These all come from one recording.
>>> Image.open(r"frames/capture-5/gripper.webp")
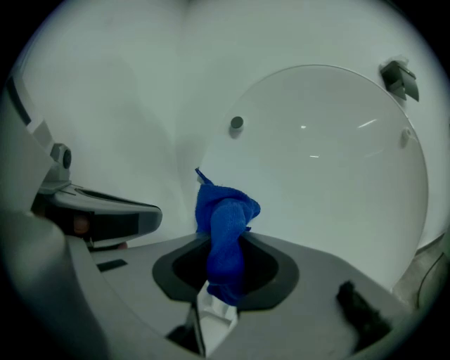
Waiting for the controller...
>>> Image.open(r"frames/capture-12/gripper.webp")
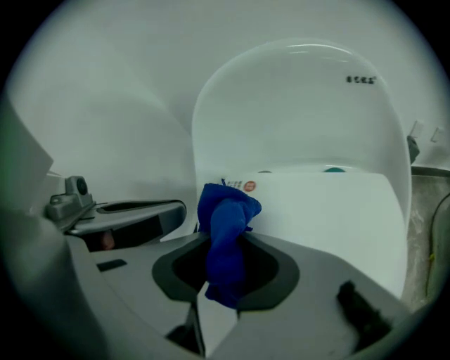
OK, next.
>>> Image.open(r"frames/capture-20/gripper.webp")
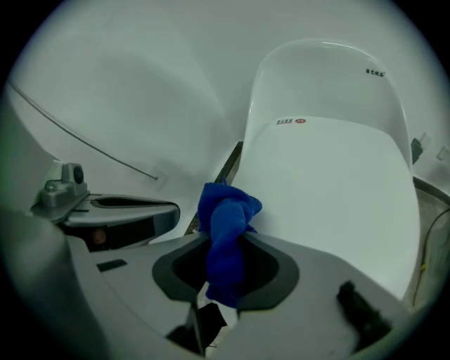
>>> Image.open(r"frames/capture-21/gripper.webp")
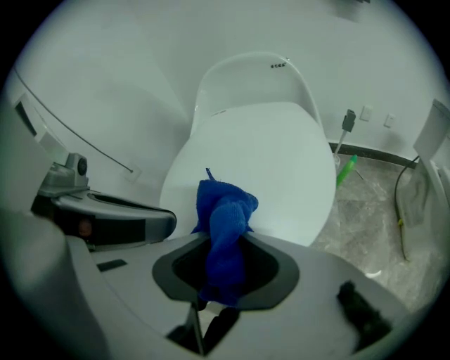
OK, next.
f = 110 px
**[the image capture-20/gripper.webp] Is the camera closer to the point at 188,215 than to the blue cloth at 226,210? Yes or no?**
No

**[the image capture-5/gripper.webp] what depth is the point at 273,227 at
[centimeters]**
12.0cm

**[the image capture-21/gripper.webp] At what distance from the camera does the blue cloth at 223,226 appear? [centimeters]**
8.9cm

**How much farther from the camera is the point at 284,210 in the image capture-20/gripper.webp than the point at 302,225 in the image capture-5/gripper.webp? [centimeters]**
2.1cm

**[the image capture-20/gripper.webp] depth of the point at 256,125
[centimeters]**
23.4cm

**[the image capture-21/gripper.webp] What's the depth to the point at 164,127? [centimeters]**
60.5cm

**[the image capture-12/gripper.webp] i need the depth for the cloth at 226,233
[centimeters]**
8.3cm

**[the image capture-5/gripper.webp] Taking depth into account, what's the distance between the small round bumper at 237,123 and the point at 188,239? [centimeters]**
13.1cm

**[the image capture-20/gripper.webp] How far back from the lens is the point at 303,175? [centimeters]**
13.9cm

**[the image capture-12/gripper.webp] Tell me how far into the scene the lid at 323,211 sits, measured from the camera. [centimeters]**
10.5cm

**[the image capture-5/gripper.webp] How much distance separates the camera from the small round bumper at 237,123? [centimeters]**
11.6cm

